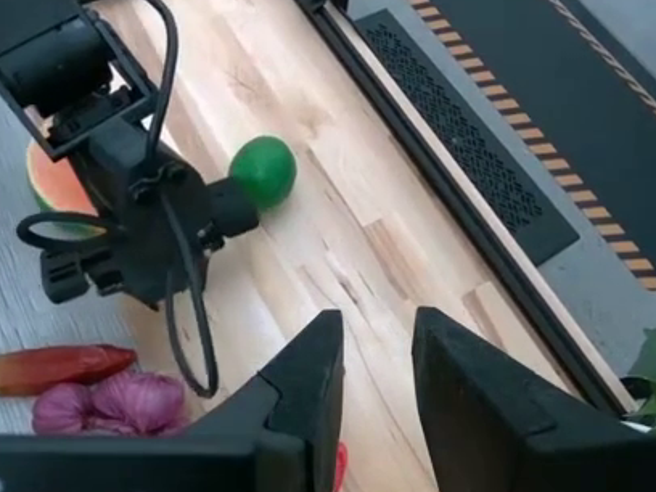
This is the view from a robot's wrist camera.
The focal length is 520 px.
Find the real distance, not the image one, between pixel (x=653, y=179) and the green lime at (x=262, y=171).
Roughly 1537 mm

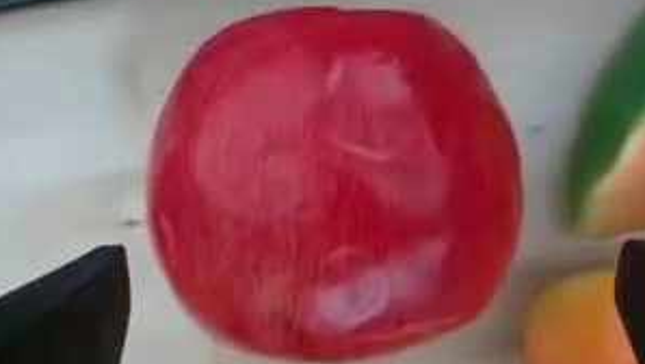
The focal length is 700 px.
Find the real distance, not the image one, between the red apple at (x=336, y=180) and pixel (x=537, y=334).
Roughly 87 mm

